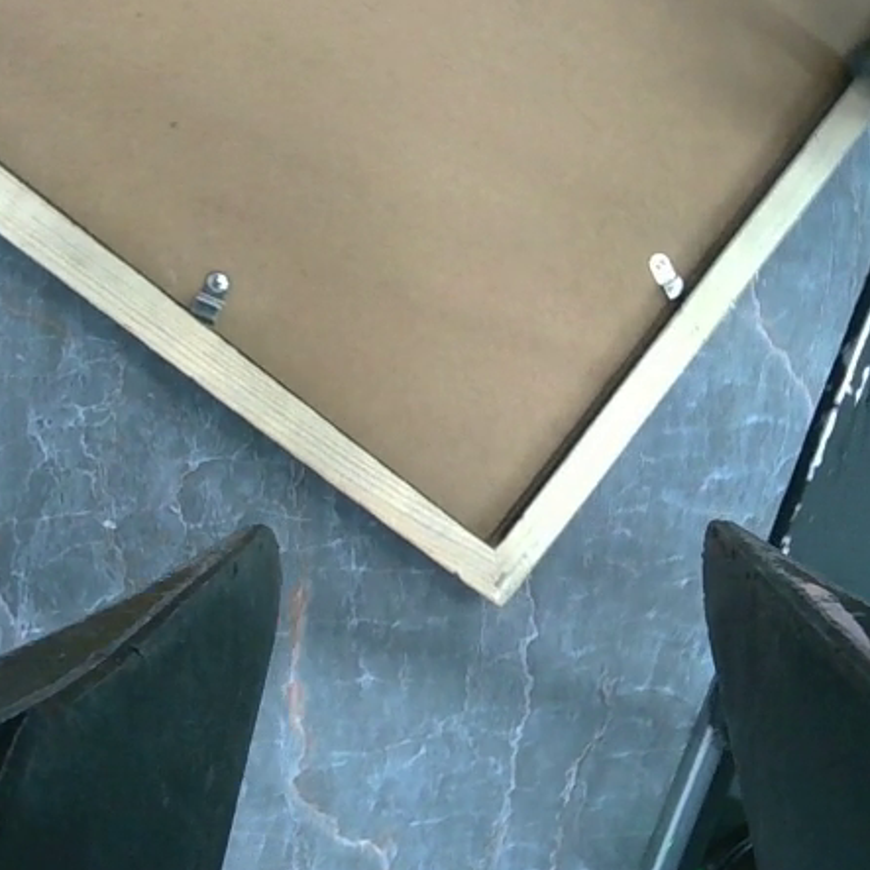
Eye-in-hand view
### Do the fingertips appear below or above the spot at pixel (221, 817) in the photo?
above

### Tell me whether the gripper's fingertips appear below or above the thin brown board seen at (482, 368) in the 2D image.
below

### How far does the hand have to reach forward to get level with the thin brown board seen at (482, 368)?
~12.1 centimeters

